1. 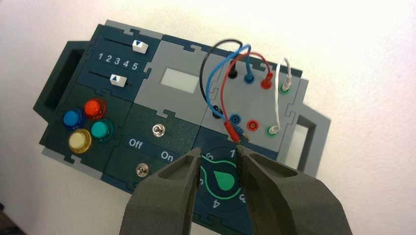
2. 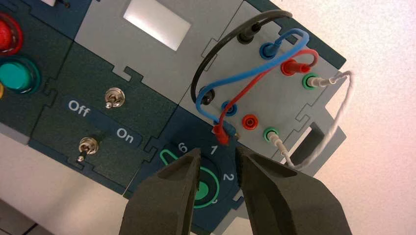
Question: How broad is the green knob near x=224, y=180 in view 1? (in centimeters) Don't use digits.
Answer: two centimetres

